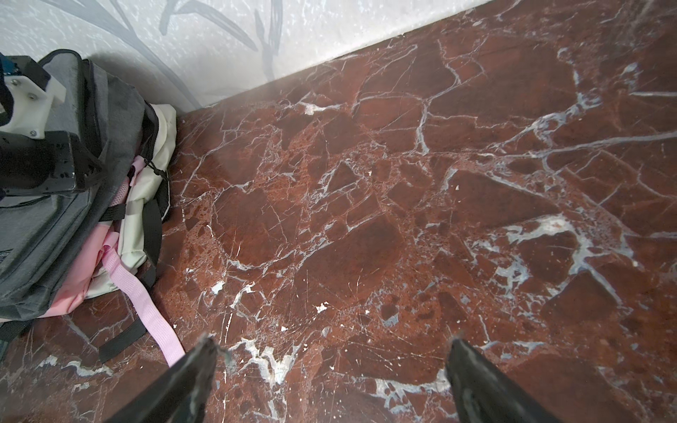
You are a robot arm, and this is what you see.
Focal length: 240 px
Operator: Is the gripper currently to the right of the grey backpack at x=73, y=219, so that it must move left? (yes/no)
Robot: yes
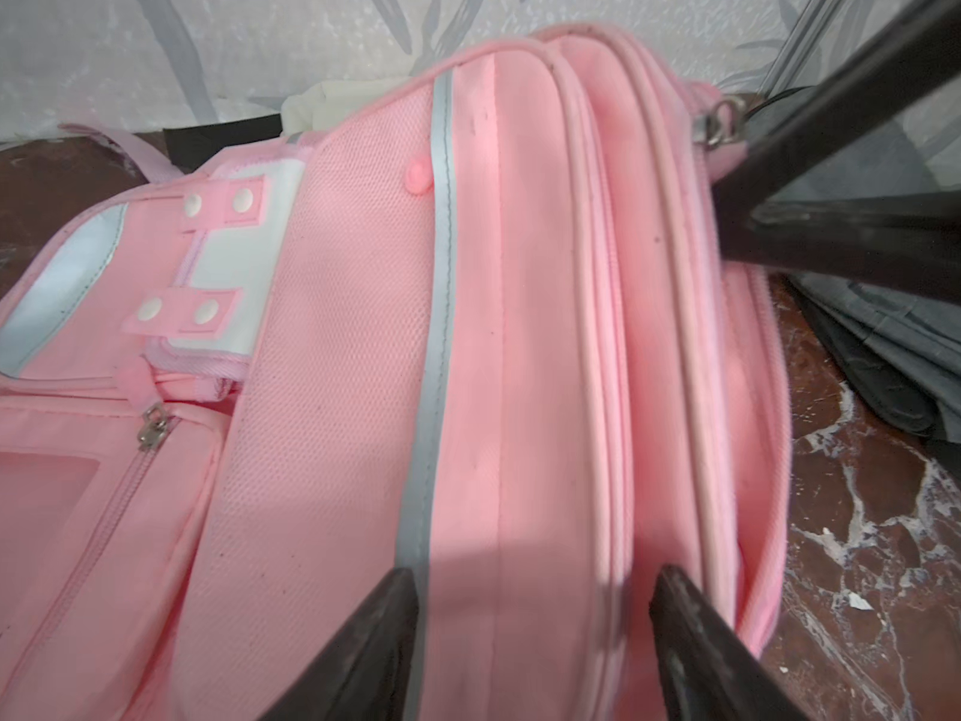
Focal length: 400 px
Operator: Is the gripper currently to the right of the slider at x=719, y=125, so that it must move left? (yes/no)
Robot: no
